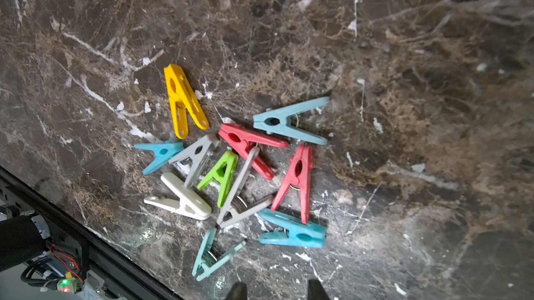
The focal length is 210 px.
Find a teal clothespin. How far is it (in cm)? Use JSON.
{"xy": [305, 236], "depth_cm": 16.4}
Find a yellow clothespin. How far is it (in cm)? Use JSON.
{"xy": [182, 99], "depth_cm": 17.4}
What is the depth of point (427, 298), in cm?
14.8
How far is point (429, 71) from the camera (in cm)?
12.1
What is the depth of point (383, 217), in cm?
14.8
